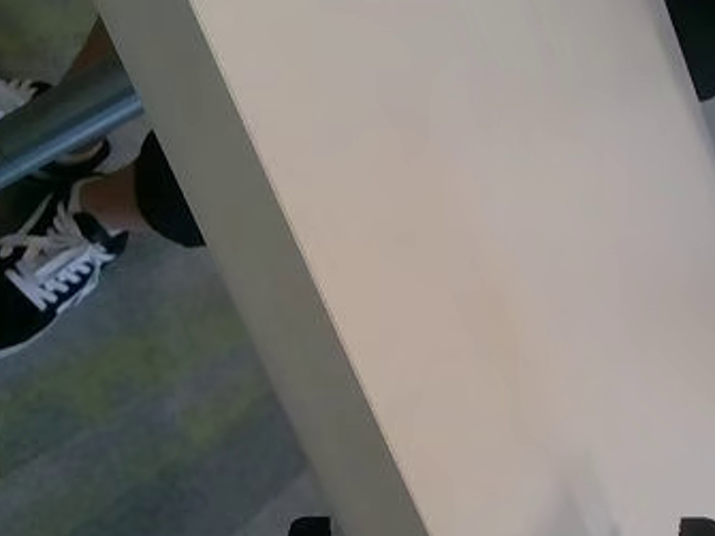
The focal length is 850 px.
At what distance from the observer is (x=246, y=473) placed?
1.111 meters

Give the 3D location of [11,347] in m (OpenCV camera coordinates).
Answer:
(-0.343, 0.080, 0.878)

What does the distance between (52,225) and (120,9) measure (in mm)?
822

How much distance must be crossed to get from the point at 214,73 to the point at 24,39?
0.998 m

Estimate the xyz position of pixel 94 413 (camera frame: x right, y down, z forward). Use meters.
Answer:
(-0.290, 0.163, 0.966)

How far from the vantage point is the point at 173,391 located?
1058 mm

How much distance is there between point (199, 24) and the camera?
12.3 cm

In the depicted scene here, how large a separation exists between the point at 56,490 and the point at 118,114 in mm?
657

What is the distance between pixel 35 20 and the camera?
104.3 cm

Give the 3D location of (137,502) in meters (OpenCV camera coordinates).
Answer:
(-0.248, 0.268, 0.976)

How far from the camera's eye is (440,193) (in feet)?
0.537

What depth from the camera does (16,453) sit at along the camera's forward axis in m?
0.887

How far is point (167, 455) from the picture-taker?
1.024m

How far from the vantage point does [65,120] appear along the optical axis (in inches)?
14.78

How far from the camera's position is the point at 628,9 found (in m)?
0.354
